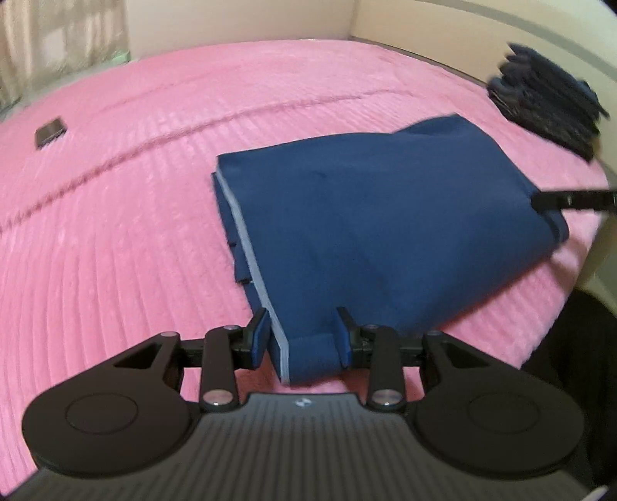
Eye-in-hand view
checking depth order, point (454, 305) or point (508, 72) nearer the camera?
Point (454, 305).
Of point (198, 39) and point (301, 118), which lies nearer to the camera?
Point (301, 118).
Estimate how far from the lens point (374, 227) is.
About 0.190 metres.
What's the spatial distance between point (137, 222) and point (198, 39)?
About 1.504 metres.
